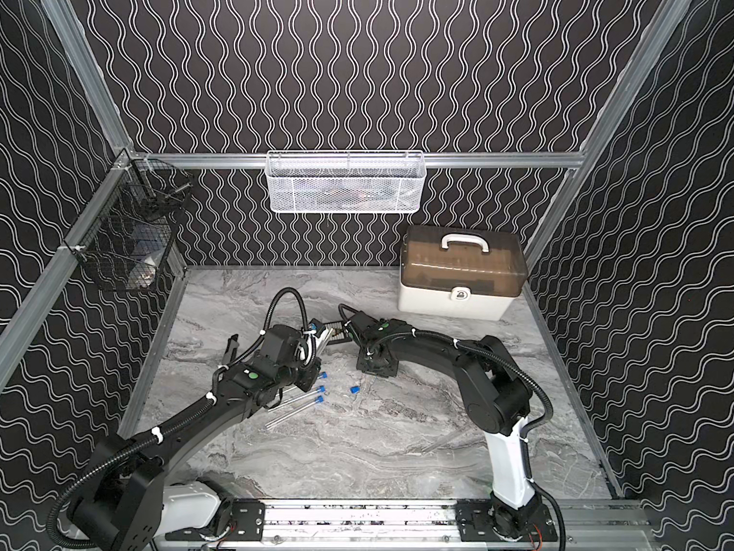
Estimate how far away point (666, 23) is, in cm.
71.2
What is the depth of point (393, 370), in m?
0.888
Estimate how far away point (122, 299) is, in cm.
94.8
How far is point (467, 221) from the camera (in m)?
1.130
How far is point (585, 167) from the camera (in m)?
0.950
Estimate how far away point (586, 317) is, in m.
0.965
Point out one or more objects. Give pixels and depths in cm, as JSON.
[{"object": "white box brown lid", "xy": [445, 272], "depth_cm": 93.8}]
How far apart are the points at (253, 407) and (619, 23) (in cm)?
104.5
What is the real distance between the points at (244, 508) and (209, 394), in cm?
39.2
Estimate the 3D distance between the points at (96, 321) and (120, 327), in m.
0.081
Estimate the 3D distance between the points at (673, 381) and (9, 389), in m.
1.203
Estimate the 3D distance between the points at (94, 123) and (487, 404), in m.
1.021
